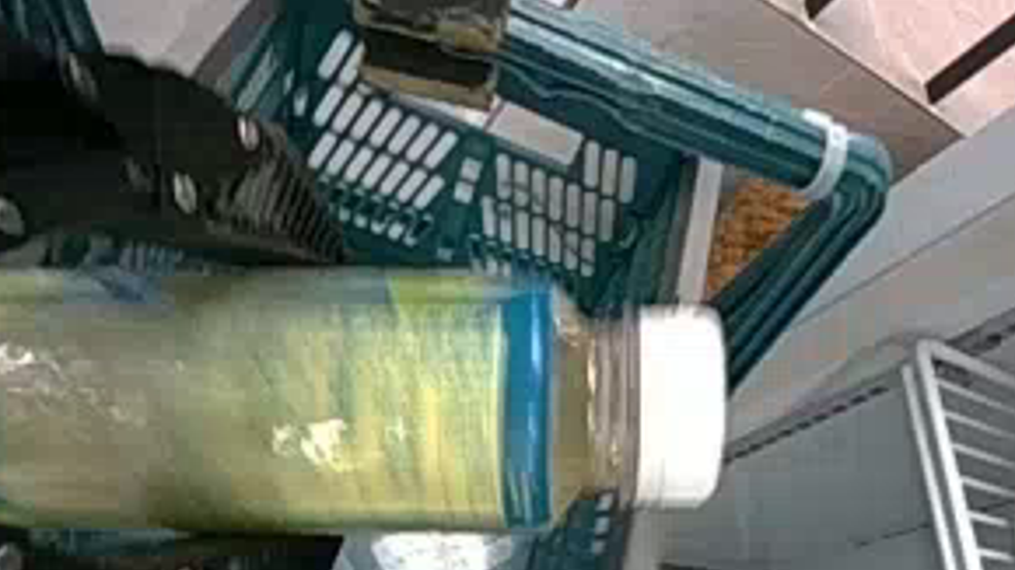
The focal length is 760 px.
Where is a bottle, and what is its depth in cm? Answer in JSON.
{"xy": [337, 400], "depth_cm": 14.1}
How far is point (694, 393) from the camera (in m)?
0.14
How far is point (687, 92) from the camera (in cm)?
15.8
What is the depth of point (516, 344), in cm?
14.0
